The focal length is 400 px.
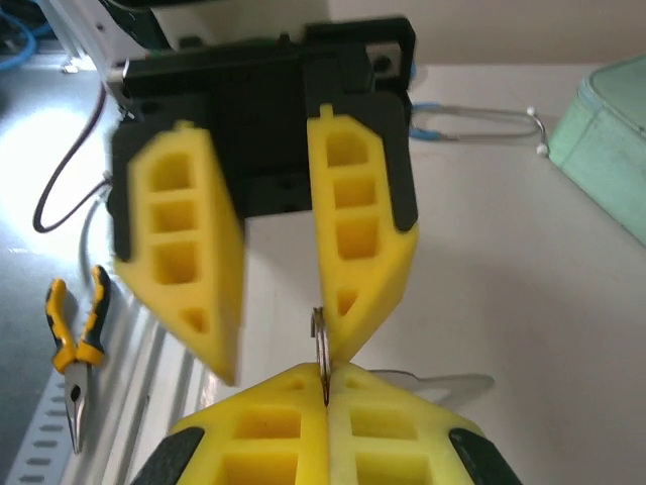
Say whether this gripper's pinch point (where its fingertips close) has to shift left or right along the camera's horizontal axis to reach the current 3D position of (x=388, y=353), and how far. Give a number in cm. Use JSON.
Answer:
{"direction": "right", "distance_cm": 5.5}

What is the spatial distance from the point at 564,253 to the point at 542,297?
6.1 cm

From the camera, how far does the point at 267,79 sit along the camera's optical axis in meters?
0.12

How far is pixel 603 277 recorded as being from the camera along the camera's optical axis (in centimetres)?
36.9

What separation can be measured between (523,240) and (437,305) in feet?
0.40

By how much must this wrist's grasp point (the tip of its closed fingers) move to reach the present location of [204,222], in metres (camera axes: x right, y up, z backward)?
(-0.030, 0.039, -0.005)

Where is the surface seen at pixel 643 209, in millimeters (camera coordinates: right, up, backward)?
(305, 31, -372)

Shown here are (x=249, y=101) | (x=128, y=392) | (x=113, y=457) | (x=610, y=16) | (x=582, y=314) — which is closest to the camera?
(x=249, y=101)

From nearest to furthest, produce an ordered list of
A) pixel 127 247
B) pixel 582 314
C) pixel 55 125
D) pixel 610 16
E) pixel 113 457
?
pixel 127 247
pixel 113 457
pixel 582 314
pixel 55 125
pixel 610 16

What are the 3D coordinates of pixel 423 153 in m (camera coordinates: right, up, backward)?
(0.123, 0.107, -0.475)

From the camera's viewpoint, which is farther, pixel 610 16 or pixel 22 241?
pixel 610 16

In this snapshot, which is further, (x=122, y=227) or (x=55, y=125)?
(x=55, y=125)

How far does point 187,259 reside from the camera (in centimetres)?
10.0

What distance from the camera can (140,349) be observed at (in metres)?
0.34

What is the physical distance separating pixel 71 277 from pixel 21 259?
0.212 feet

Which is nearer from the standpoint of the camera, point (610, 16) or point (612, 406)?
point (612, 406)

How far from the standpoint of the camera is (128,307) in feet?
1.19

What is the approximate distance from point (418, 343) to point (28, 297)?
366 millimetres

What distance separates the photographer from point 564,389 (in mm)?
312

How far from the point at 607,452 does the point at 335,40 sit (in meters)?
0.34

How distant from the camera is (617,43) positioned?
23.78 inches

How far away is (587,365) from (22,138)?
2.233 feet

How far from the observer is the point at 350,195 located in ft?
0.34

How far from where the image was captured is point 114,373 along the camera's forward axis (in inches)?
12.93

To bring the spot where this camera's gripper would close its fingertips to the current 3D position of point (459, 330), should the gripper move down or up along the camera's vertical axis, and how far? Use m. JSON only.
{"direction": "down", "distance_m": 0.043}

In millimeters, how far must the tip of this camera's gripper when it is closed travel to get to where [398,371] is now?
250

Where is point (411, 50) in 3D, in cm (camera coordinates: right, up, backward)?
(3.0, 6.4, -13.1)
